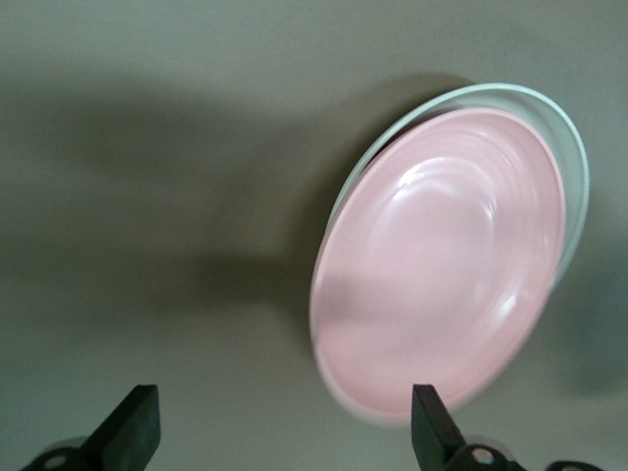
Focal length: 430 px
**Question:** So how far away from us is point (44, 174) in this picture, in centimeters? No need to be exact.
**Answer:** Maybe 19 cm.

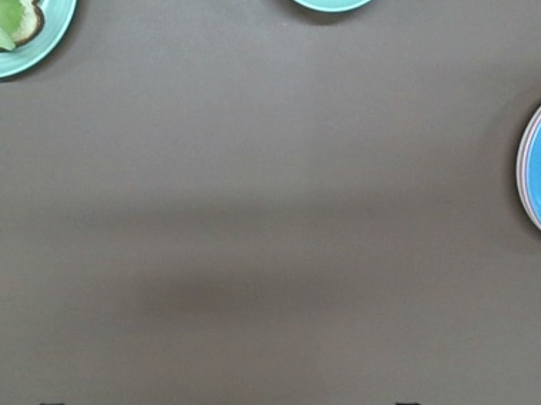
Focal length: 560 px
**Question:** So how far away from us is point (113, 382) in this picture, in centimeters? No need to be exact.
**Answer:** Maybe 63 cm.

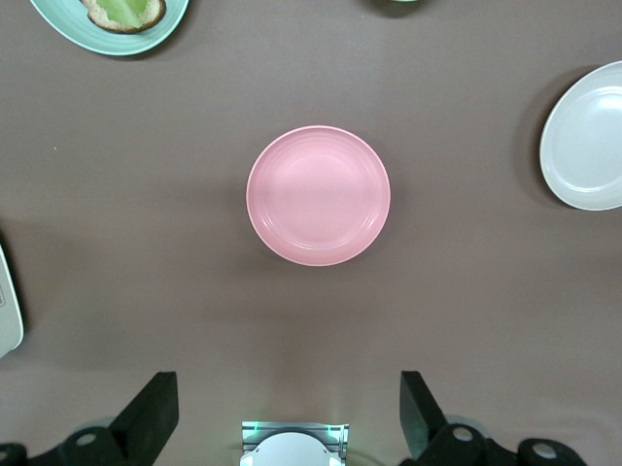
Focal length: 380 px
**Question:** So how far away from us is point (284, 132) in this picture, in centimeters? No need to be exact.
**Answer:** Maybe 51 cm.

